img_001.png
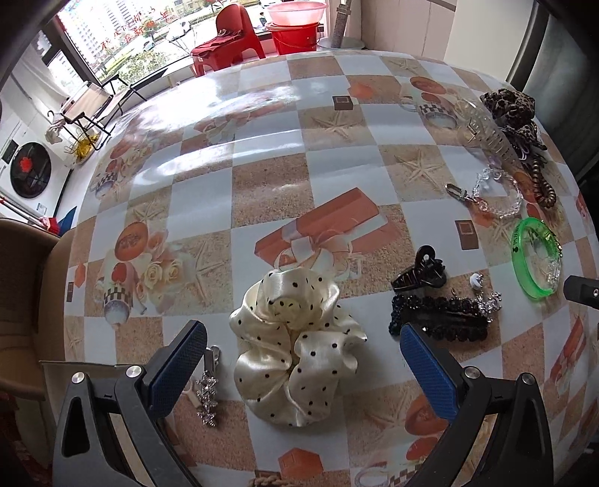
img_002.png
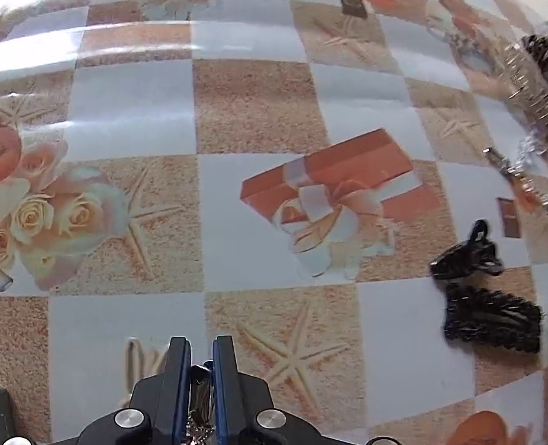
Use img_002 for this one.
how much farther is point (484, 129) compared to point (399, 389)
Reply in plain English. My estimate is 7.4 centimetres.
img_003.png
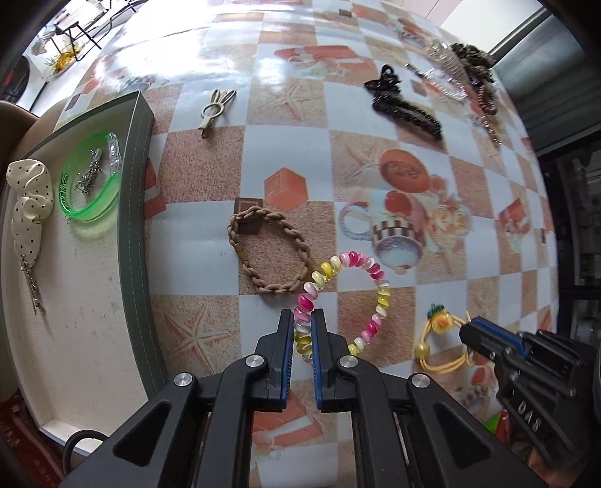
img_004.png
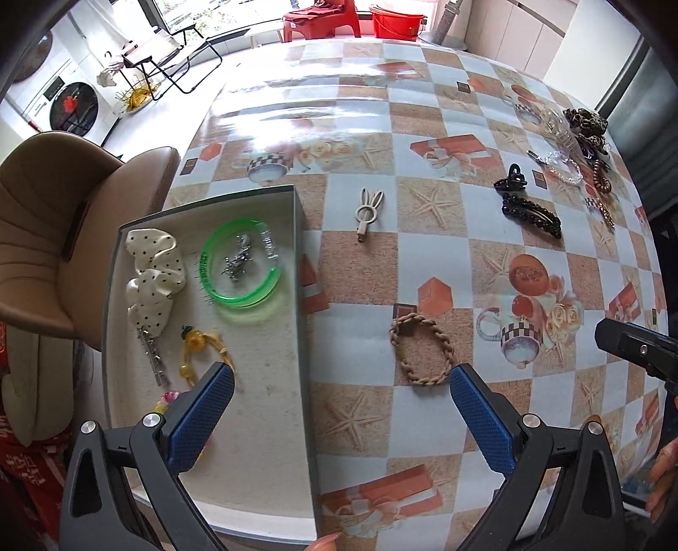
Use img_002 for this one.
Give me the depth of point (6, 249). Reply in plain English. I'd say 13.1 centimetres.
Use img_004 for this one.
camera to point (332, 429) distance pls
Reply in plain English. It's 18.8 centimetres away.
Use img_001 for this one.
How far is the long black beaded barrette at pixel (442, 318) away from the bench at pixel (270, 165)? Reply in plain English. It comes to 18.2 centimetres.
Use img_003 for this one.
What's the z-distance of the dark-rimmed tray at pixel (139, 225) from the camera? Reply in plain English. Its depth is about 13.1 centimetres.
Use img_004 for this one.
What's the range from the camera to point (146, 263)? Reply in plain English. Close to 18.5 centimetres.
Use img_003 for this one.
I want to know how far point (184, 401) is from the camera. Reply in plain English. It's roughly 5.6 centimetres from the lens.
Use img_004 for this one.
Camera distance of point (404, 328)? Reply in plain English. Its depth is about 20.5 centimetres.
